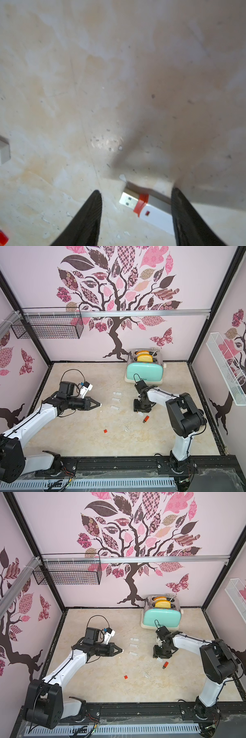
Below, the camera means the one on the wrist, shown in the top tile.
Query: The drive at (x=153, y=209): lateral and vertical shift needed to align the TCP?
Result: 1.3 cm right, 1.7 cm down
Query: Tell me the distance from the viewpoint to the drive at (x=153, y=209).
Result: 10.5 cm
